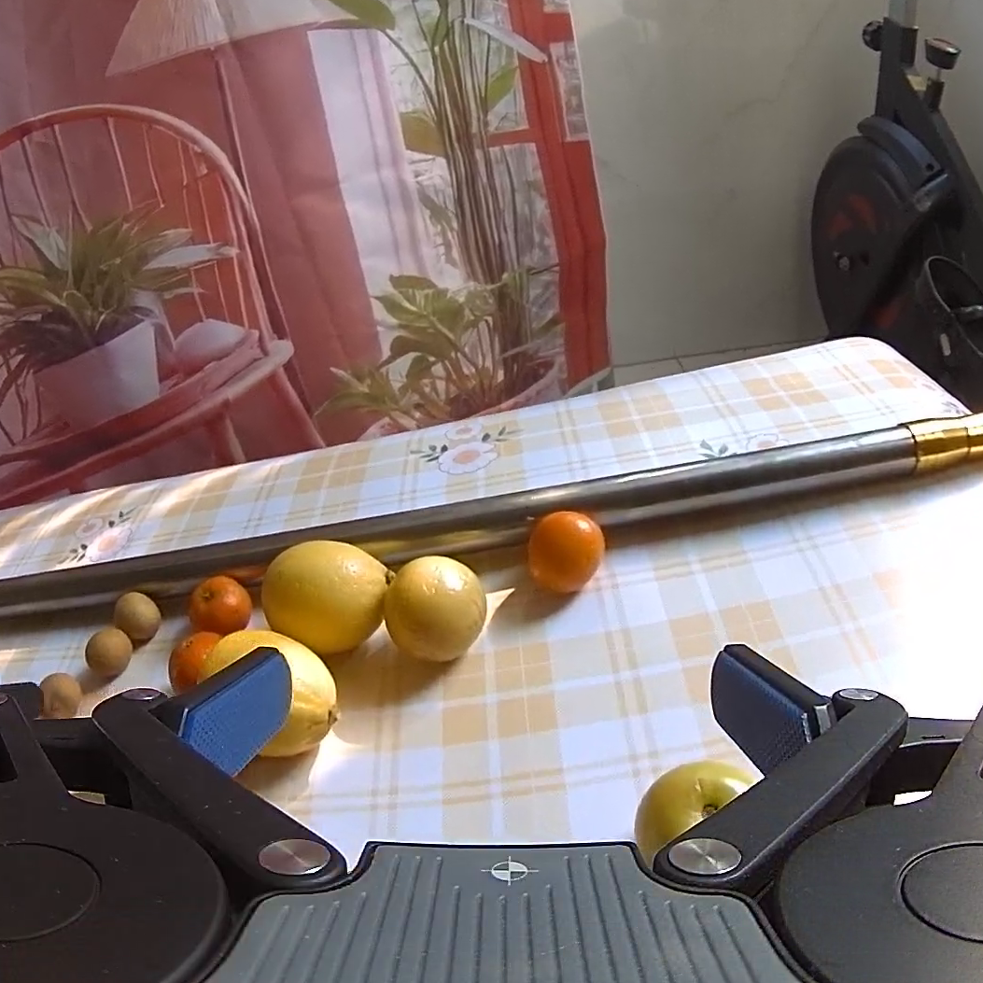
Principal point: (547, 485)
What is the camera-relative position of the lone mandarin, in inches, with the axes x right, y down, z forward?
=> (1.2, 1.1, 12.6)
